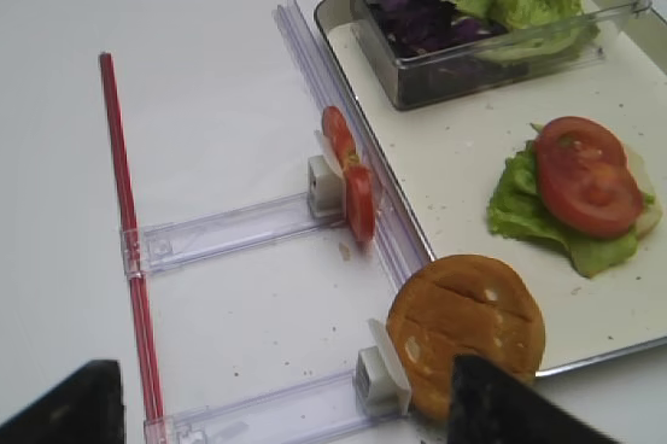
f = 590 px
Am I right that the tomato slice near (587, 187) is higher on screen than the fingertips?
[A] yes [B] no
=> A
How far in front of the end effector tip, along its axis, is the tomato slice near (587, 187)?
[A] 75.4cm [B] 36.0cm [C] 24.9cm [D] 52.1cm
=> C
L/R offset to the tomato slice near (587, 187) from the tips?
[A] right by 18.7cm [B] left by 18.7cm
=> A
